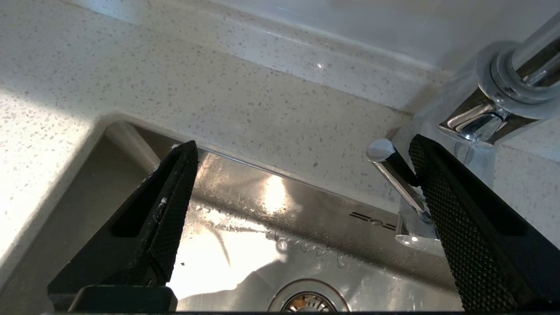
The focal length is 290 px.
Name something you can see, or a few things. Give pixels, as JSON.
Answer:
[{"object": "thin lever", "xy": [396, 175]}]

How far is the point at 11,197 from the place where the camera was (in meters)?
0.210

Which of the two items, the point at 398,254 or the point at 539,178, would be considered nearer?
the point at 539,178

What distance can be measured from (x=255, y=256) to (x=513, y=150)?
1.163 ft

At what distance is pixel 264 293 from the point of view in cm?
42.0

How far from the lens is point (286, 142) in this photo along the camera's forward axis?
266 mm

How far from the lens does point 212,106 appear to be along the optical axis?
0.267 metres

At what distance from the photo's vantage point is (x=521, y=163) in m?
0.297

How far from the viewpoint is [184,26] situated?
26.2cm

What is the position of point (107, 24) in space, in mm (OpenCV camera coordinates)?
(-170, -133, 277)

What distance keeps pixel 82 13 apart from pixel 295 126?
23.5 centimetres

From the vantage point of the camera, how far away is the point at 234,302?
1.349ft

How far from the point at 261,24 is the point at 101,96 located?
0.515 ft

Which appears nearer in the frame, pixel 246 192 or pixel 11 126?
pixel 11 126

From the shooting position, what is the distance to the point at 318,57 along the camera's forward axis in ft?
0.849

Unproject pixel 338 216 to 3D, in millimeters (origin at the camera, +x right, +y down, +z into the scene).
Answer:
(64, 62, 310)

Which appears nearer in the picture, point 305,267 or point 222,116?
point 222,116

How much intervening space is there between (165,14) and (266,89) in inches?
4.43
